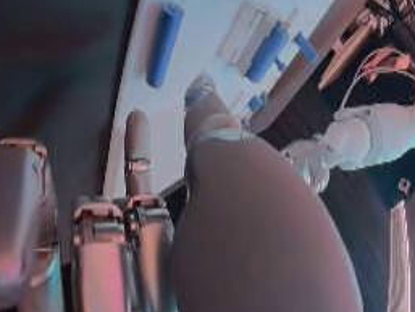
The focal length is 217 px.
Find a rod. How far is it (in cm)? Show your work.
Location: (167, 42)
Endpoints: (151, 84), (175, 4)
Size in the image = sqrt((175 - 151)^2 + (84 - 4)^2) = 84 px
Actual size: about 4.9 cm
Depth = focal length * actual size / size in the image = 217 * 4.9 / 84 = 12.7 cm
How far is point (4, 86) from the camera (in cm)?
9.1
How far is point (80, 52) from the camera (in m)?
0.113
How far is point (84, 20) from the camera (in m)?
0.100
